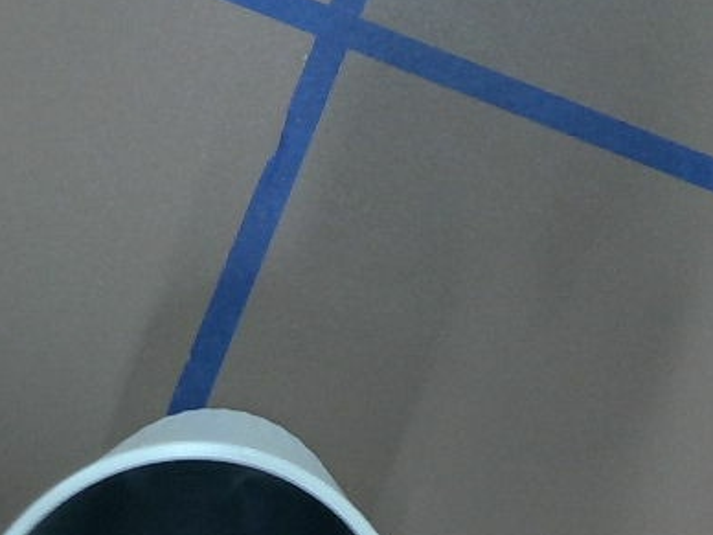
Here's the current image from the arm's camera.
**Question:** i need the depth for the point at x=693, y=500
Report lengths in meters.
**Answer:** 0.258 m.

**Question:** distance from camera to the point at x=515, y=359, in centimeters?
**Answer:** 25.4 cm.

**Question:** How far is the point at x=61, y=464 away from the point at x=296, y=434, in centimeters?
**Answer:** 6.7 cm.

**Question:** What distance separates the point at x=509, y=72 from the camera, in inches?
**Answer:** 10.2 in.

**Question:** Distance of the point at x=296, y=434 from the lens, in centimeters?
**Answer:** 24.4 cm.

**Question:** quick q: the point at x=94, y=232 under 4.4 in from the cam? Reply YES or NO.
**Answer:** NO.

